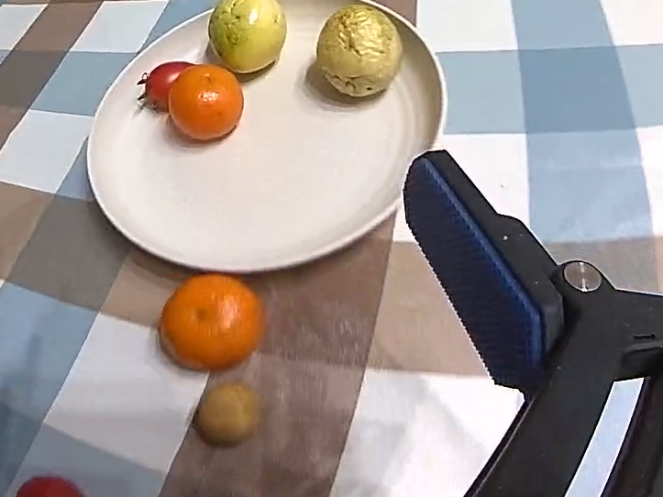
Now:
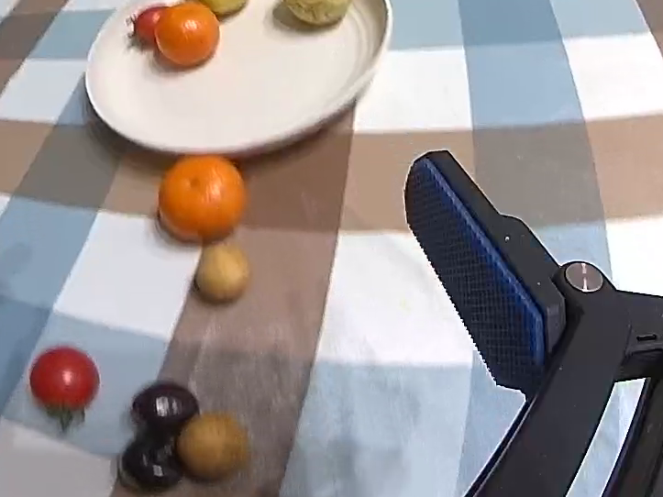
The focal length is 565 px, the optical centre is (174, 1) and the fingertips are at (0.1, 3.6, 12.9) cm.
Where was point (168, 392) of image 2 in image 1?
out of view
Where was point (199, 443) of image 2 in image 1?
out of view
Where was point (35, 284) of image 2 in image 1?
[25, 390]
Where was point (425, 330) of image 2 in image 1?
[448, 484]
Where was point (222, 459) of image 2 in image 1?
out of view
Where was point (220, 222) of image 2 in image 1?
[229, 355]
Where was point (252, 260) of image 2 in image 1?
[263, 398]
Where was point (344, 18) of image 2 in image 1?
[389, 90]
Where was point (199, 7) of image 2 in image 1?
[220, 72]
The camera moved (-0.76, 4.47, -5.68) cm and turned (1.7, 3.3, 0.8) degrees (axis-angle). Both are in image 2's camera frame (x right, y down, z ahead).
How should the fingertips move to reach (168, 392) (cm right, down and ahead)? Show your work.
Match in image 1: out of view, so can't triangulate
Depth ≈ 17.8 cm
Right of the camera ≈ -0.2 cm
Down from the camera ≈ 15.0 cm
From the fingertips = (right, down, depth) − fingertips = (-0.2, 15.0, 17.8) − (0.1, 3.6, 12.9) = (-0.3, 11.4, 4.9) cm
Between the fingers? no
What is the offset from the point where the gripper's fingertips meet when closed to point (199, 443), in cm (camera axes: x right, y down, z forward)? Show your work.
Match in image 1: out of view, so can't triangulate
Depth ≈ 15.2 cm
Right of the camera ≈ 0.9 cm
Down from the camera ≈ 15.4 cm
From the fingertips = (right, down, depth) − fingertips = (0.9, 15.4, 15.2) − (0.1, 3.6, 12.9) = (0.8, 11.8, 2.3) cm
Between the fingers? no
